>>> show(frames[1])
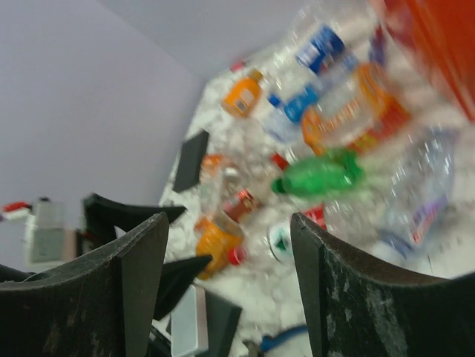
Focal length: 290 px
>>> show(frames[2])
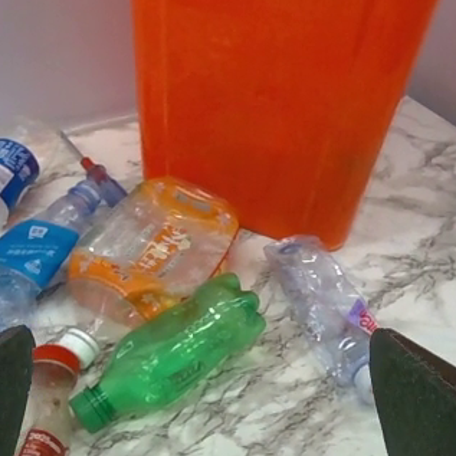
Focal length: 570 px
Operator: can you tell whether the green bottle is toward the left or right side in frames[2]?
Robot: Left
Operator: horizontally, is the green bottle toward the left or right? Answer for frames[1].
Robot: Right
